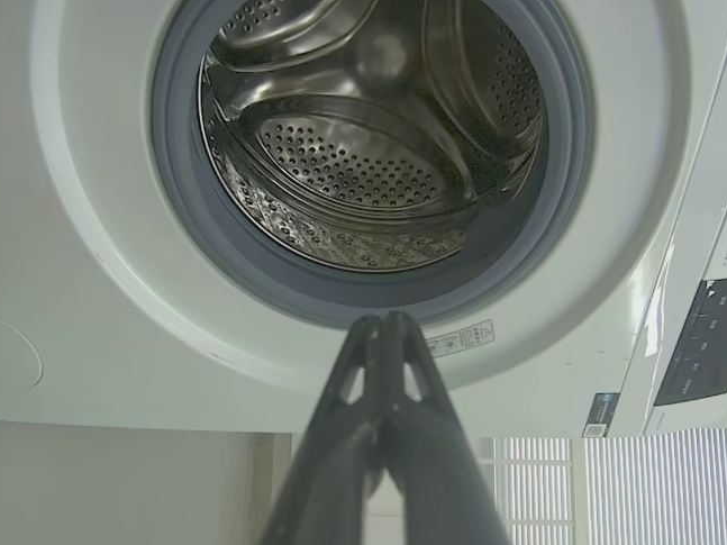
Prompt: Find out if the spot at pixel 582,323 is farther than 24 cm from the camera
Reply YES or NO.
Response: YES

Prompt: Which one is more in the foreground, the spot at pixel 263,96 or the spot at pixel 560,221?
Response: The spot at pixel 560,221

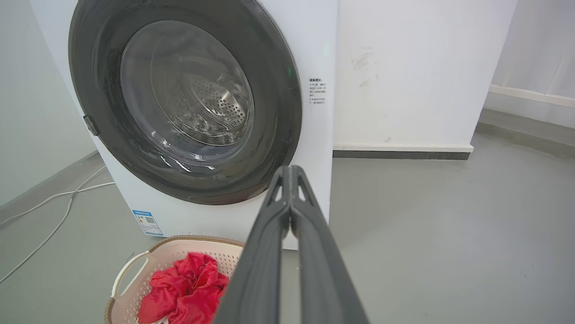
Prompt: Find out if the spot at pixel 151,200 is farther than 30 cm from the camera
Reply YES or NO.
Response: YES

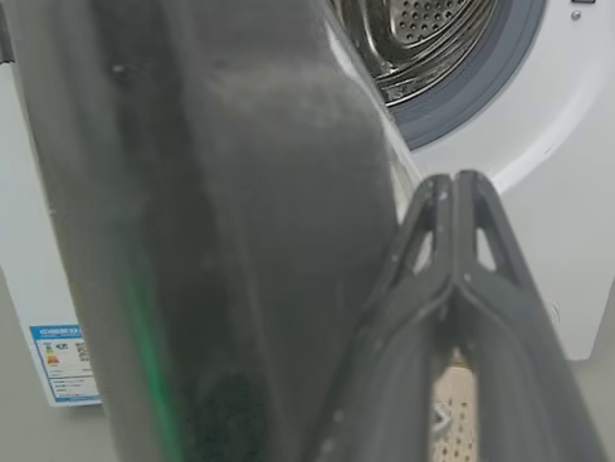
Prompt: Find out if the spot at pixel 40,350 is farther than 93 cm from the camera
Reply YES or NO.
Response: NO

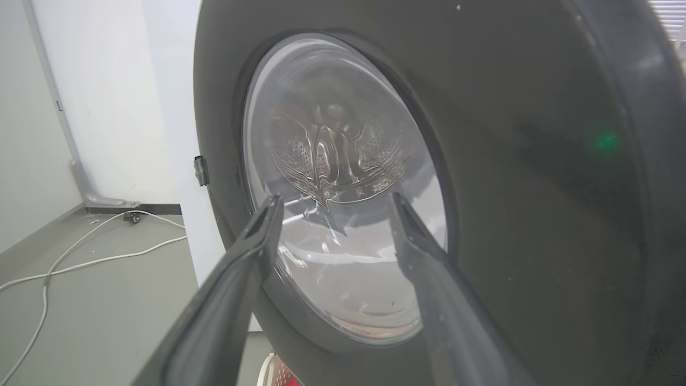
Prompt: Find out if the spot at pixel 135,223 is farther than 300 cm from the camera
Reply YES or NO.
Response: NO

